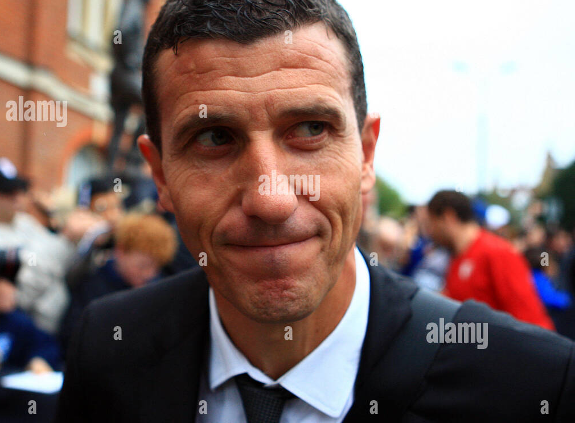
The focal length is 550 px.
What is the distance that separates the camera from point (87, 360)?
1.60m

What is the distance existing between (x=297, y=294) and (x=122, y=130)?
254 inches

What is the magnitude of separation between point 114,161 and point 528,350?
644 cm

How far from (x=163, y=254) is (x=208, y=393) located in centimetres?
191

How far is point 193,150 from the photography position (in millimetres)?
1323

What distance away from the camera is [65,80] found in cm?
1164

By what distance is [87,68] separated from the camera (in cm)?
1249

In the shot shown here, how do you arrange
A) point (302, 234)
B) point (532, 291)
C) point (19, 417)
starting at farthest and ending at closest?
point (532, 291)
point (19, 417)
point (302, 234)

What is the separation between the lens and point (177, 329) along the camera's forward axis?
1584mm

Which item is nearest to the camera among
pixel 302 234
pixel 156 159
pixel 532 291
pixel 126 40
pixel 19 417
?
pixel 302 234

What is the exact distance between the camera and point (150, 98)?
1487 mm

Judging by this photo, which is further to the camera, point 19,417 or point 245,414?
point 19,417

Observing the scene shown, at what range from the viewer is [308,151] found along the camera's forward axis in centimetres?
128

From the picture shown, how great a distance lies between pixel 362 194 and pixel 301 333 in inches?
16.0

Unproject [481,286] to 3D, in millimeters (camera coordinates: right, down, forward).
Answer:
(1412, 547, 3999)

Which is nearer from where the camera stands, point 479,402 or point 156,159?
point 479,402

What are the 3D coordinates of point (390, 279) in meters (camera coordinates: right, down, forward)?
(0.30, 0.20, 1.58)

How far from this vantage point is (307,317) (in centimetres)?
144

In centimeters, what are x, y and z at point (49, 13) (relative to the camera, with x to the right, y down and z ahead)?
(-465, -387, 1076)

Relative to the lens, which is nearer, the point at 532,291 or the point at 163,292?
the point at 163,292

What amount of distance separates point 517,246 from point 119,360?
8.13 meters

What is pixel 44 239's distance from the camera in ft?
12.7

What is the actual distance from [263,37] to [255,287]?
1.87 feet
